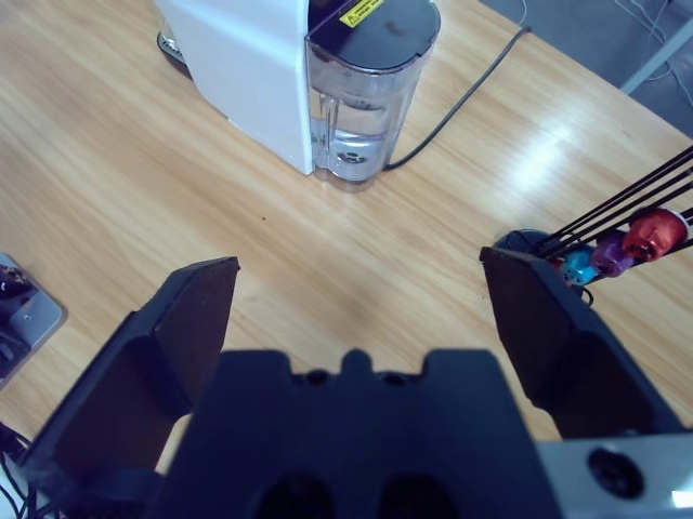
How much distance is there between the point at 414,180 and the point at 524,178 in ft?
0.48

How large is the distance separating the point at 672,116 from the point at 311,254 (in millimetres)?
2244

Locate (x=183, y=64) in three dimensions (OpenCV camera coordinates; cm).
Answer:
(-20.9, -25.7, 38.7)

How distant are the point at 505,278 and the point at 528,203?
355 millimetres

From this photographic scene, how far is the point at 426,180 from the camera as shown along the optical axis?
39.9 centimetres

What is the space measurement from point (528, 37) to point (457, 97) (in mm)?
186

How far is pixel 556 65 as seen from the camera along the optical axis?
477 mm

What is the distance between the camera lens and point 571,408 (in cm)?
7.8

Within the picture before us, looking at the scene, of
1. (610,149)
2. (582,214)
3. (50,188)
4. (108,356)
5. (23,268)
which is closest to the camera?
(108,356)

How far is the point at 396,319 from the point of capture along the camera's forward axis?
345 mm

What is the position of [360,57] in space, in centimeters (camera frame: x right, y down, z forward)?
(0.3, -15.4, 22.7)

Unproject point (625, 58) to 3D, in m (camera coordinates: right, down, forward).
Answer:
(1.436, -1.152, 1.650)

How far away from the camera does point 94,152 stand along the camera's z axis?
0.36 metres

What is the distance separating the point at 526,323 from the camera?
9.2 cm

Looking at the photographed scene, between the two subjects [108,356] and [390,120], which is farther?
[390,120]

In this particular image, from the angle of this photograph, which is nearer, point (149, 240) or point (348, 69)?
point (348, 69)

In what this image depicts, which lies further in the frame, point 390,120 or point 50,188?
point 50,188

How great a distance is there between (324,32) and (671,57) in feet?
8.56

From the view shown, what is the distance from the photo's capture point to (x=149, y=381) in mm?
75

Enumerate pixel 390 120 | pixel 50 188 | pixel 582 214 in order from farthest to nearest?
pixel 582 214 → pixel 50 188 → pixel 390 120

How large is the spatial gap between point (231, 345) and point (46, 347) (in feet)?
0.58

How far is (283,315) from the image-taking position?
1.097ft

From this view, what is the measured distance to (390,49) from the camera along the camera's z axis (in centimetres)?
23.2
